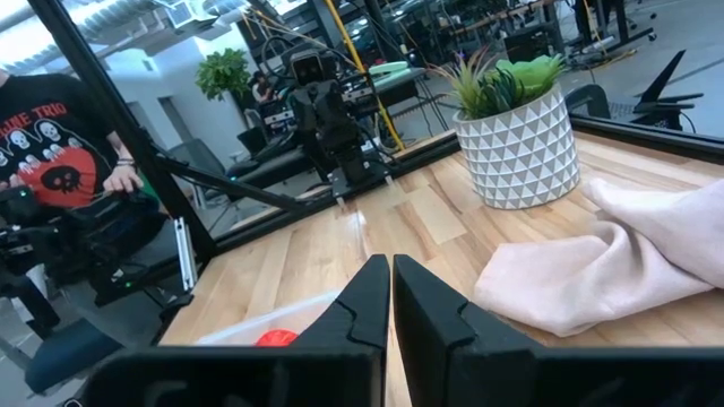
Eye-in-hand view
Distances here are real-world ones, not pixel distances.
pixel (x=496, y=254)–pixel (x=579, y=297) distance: 10.7 cm
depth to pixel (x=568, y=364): 3.6 cm
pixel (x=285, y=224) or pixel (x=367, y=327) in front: Pixel (x=367, y=327)
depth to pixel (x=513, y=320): 30.6 cm
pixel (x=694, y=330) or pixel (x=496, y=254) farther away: Pixel (x=496, y=254)
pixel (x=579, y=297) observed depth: 26.8 cm
